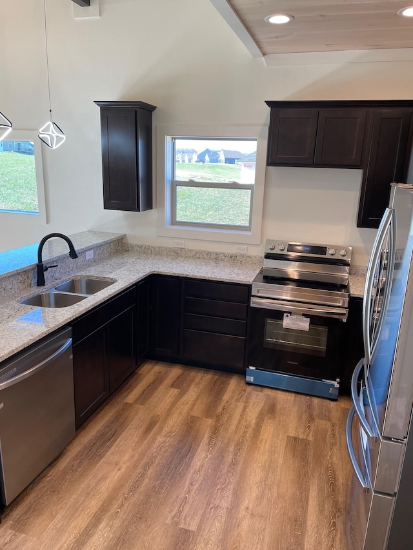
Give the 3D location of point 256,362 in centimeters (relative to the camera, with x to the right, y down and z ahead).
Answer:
(42, 73, 328)

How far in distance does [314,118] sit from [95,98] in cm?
214

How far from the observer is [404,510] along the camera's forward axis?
160cm

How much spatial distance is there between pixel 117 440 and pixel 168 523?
733 mm

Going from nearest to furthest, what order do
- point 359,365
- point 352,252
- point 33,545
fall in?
point 33,545, point 359,365, point 352,252

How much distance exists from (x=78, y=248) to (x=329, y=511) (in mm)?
2637

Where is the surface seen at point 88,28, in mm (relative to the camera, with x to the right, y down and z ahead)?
(-1114, -2325, 3689)

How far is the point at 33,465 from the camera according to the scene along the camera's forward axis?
83.9 inches

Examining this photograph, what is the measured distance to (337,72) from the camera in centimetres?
319

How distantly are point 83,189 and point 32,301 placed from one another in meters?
1.74

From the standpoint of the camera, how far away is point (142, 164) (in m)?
3.64

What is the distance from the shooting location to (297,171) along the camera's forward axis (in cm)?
345

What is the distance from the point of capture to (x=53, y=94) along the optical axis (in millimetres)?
3939

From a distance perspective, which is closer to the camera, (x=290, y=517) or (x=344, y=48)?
(x=290, y=517)

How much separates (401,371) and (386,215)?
800 millimetres

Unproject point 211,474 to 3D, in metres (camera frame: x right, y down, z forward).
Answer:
(0.03, 1.19, 2.33)

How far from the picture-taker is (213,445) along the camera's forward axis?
2.58m

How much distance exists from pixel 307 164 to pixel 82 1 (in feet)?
8.31

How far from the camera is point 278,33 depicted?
2678 millimetres

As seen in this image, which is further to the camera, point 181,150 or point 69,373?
point 181,150

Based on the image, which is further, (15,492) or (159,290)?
(159,290)

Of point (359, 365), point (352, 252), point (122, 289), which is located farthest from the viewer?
point (352, 252)

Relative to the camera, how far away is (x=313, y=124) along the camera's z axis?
307 centimetres
